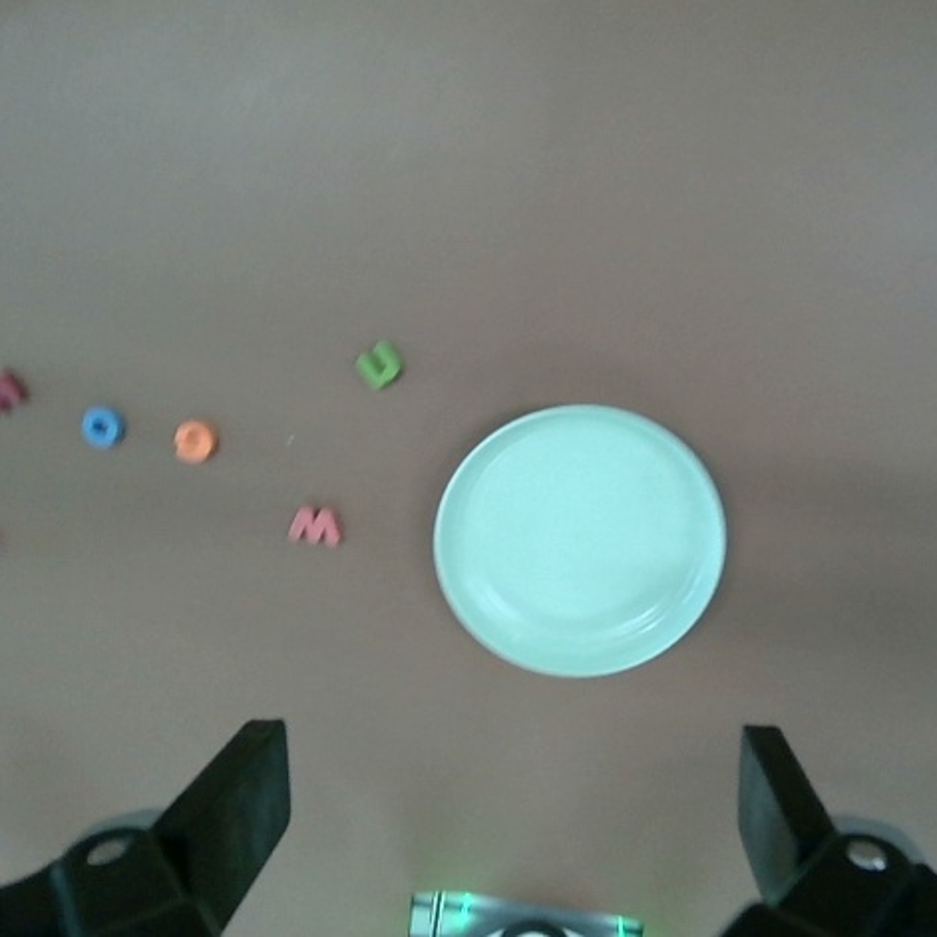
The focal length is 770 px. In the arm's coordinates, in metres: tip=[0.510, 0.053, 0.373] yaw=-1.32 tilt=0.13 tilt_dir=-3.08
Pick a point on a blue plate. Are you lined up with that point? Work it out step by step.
Blue plate: at (581, 524)
Where the gripper would land: (562, 420)
Offset right in the image ≈ 0.011 m
Offset up in the image ≈ -0.077 m
Image right, in the arm's axes = (cos(yaw), sin(yaw)) = (cos(-1.32), sin(-1.32)) = (0.248, -0.969)
Image up, in the arm's axes = (-sin(yaw), cos(yaw)) = (0.969, 0.248)
Move = offset right × image right + offset up × image up = 0.011 × (0.248, -0.969) + (-0.077) × (0.969, 0.248) = (-0.072, -0.030) m
Goal = tip + move = (0.510, 0.053) + (-0.072, -0.030) = (0.438, 0.023) m
Length of the move = √((-0.072)² + (-0.030)²) = 0.078 m
Lined up (within 0.02 m)? 0.078 ≥ 0.02, so no
